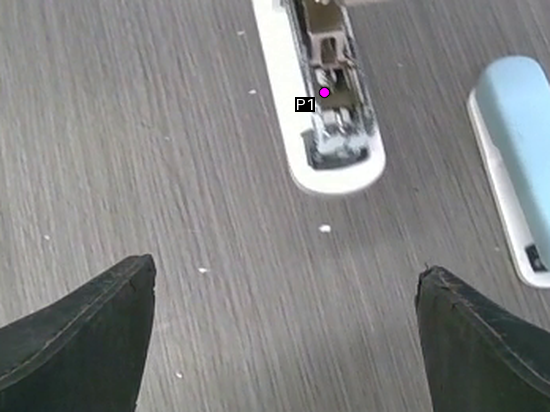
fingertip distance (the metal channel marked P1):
53 millimeters
